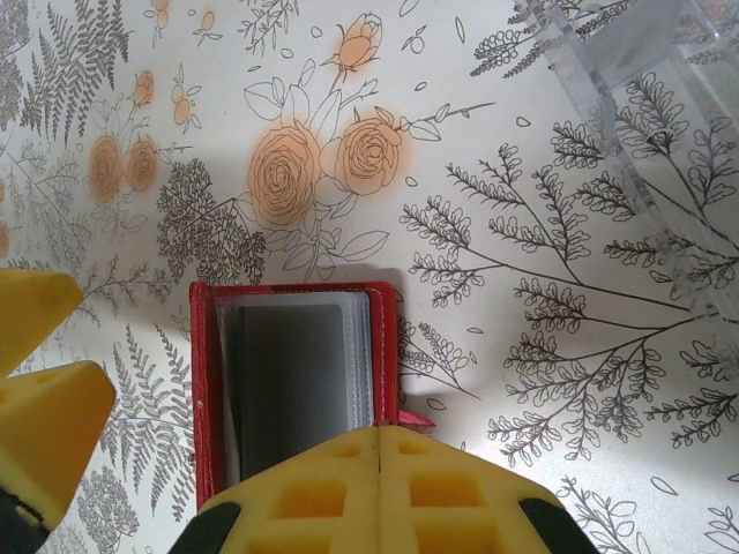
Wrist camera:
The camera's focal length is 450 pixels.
[INFO] depth to the dark grey card near [295, 369]: 158 millimeters.
[INFO] greater camera distance (the surface at [238, 499], the card holder near [383, 346]): The card holder near [383, 346].
[INFO] estimated depth of the surface at [656, 379]: 107 millimeters.
[INFO] the dark grey card near [295, 369] to the card holder near [383, 346] straight line: 35 millimeters.
[INFO] camera depth of the surface at [141, 404]: 242 millimeters.
[INFO] sensor-to-surface at [96, 413] distance: 127 millimeters.
